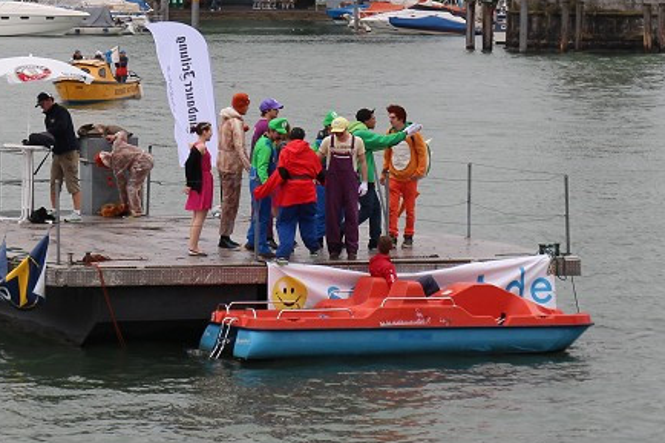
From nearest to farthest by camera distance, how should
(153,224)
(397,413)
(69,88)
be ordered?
(397,413) < (153,224) < (69,88)

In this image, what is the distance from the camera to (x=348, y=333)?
81.1ft

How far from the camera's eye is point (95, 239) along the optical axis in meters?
27.1

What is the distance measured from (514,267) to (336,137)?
2.52 m

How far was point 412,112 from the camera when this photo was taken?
6624cm

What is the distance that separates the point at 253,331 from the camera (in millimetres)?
24435

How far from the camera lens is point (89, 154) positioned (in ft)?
96.4

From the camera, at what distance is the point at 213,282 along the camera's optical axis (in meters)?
25.4

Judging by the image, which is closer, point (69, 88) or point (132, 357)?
point (132, 357)

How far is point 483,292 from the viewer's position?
2534 cm

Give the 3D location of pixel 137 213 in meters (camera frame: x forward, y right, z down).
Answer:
(29.66, -2.58, -0.10)

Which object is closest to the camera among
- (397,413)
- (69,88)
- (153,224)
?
(397,413)

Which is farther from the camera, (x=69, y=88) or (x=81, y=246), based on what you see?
(x=69, y=88)

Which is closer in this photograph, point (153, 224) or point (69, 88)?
point (153, 224)

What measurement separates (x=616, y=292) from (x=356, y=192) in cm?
652

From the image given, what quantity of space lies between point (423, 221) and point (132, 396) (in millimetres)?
15208

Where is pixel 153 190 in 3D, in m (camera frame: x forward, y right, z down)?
(42.01, -3.34, -0.57)

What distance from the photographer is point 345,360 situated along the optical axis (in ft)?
82.0

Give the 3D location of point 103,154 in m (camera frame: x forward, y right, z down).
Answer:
(29.33, -2.99, -0.88)

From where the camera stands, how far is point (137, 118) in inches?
2473

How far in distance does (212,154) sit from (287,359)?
3.24 m

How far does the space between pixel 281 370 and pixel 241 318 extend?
714 mm

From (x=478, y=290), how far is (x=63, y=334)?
16.2 ft
